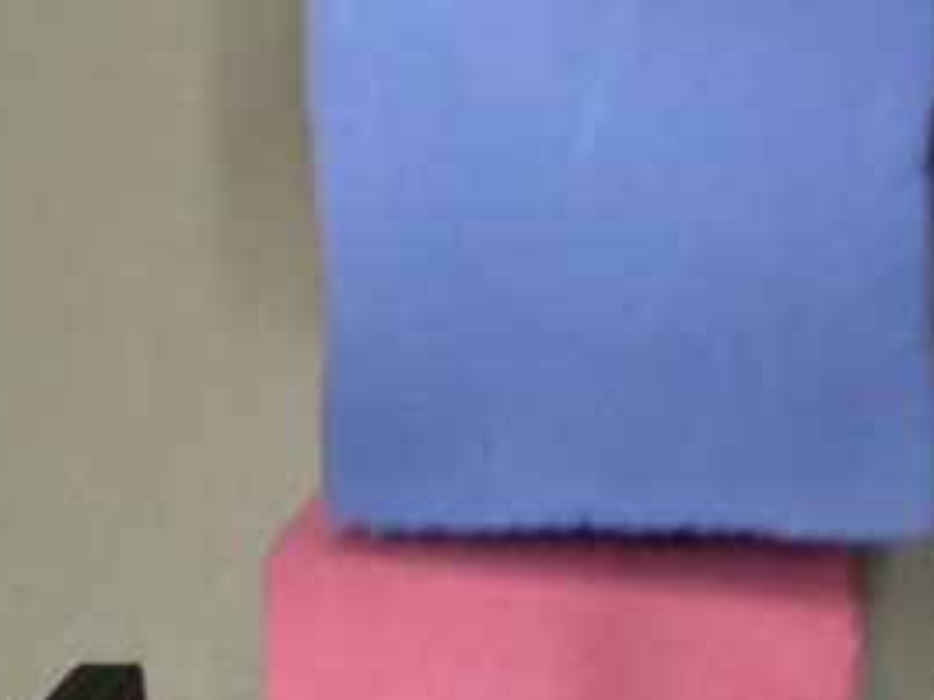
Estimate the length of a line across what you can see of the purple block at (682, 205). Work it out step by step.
Real size ~ 5.6 cm
Endpoints: (320, 203), (929, 208)
Size in pixels = sqrt((929 - 320)**2 + (208 - 203)**2) = 609 px
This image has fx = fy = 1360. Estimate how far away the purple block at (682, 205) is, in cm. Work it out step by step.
Distance = focal length * real size / size in pixels = 1360 * 5.6 / 609 = 12.5 cm
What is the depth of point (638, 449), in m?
0.13
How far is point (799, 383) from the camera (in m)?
0.13
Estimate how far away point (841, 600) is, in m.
0.13
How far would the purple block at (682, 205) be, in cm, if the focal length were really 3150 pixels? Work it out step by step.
Distance = focal length * real size / size in pixels = 3150 * 5.6 / 609 = 29.0 cm
